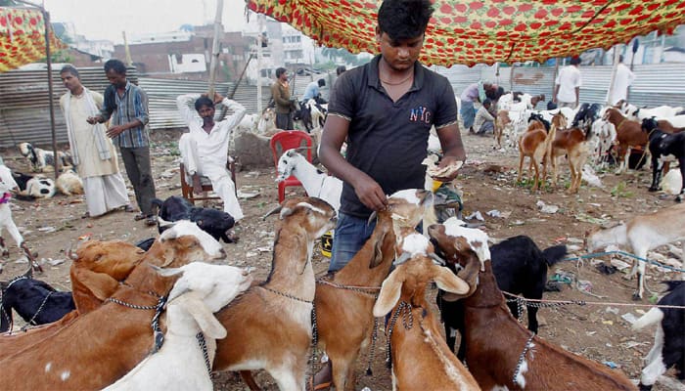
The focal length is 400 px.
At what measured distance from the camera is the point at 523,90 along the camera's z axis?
21641 mm

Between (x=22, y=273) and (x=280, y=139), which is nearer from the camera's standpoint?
(x=22, y=273)

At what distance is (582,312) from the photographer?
4344 mm

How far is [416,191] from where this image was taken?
264 centimetres

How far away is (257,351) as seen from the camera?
263 centimetres

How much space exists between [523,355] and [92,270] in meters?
2.75

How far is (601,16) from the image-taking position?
448cm

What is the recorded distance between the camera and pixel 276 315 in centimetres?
262

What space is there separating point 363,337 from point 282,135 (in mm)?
6145

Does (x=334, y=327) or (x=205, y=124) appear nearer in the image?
(x=334, y=327)

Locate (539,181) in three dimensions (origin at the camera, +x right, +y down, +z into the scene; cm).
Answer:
(435, -31, 891)

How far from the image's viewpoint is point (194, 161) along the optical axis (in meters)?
7.12

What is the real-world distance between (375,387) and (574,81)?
13081 millimetres

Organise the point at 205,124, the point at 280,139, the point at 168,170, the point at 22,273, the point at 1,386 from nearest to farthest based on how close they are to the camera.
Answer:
the point at 1,386 → the point at 22,273 → the point at 205,124 → the point at 280,139 → the point at 168,170

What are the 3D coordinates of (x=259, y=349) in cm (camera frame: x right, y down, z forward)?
(-54, 101, 263)

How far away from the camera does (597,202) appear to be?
7.77 meters

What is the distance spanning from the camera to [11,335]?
8.87 ft

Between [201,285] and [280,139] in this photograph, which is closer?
[201,285]

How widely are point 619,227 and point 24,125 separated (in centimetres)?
1576

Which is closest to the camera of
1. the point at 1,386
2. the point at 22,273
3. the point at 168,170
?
the point at 1,386

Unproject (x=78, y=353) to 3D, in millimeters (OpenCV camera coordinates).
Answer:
(-1498, 898, 2293)

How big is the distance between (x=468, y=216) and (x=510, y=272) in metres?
3.55

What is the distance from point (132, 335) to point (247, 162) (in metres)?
8.88
